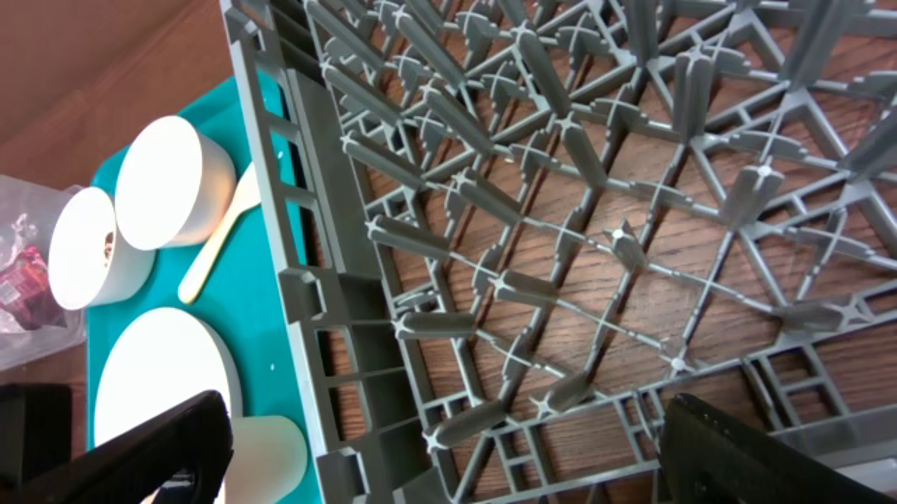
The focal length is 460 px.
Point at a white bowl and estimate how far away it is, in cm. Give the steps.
Pixel: (175, 175)
Opposite edges: (142, 248), (200, 133)
Span in pixels = sqrt((200 - 142)^2 + (248 - 133)^2) = 129 px
Actual span: about 11.1 cm
Depth = focal length * actual span / span in pixels = 460 * 11.1 / 129 = 39.6 cm
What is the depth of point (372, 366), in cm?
27.1
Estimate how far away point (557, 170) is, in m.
0.278
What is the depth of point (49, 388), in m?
0.481
